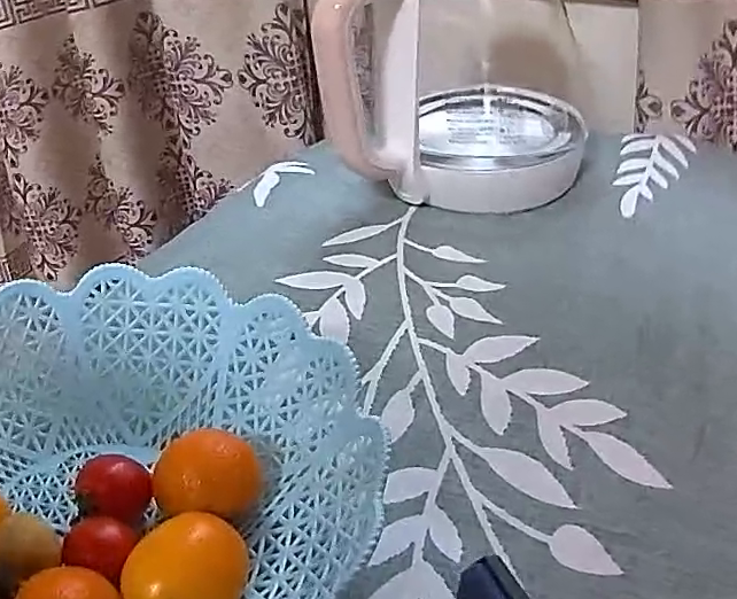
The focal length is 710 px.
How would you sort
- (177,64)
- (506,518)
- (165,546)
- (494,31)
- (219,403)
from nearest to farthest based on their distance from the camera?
(165,546), (506,518), (219,403), (494,31), (177,64)

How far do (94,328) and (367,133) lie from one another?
0.214 metres

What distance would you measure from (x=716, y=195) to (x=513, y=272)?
0.193m

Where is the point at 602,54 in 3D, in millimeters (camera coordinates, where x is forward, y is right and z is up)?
(609, 225, 228)

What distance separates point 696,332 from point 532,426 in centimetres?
11.5

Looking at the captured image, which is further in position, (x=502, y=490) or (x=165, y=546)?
(x=502, y=490)

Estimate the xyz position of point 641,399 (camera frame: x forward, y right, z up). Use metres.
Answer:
(0.300, 0.124, -0.041)

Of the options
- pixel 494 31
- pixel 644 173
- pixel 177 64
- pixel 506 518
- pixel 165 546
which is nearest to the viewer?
pixel 165 546

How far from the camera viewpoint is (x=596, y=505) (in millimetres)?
254

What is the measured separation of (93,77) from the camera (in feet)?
2.301

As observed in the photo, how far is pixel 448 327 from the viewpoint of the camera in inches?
13.75

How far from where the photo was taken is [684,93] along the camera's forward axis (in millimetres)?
532

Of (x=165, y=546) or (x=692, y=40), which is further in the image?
(x=692, y=40)

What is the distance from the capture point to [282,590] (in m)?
0.216

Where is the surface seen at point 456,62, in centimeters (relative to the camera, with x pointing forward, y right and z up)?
(44.1, 6.2, 15.3)

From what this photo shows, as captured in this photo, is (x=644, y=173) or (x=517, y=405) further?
(x=644, y=173)

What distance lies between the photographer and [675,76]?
52.8cm

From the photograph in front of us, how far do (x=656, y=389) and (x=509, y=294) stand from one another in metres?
0.099

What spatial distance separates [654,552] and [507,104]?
331 mm

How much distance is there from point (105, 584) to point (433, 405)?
0.160 meters

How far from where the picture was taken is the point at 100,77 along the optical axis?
0.704 meters

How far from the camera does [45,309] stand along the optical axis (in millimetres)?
292

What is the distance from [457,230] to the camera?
0.438m
